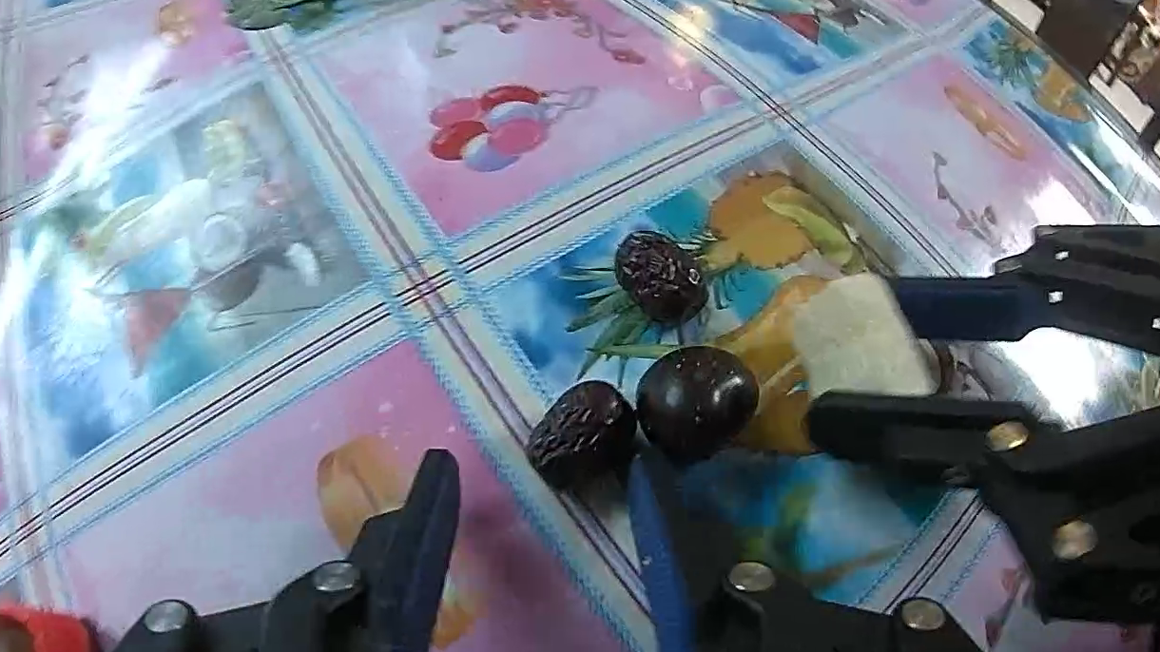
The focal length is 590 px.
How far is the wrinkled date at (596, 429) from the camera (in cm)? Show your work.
True size ~ 2.6 cm
Edge pixels: (545, 481), (627, 399)
Apparent size = sqrt((627 - 545)**2 + (481 - 399)**2) = 116 px
Distance = focal length * true size / apparent size = 590 * 2.6 / 116 = 13.2 cm
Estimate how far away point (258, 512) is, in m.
0.127
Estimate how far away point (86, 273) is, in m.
0.162
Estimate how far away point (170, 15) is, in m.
0.245
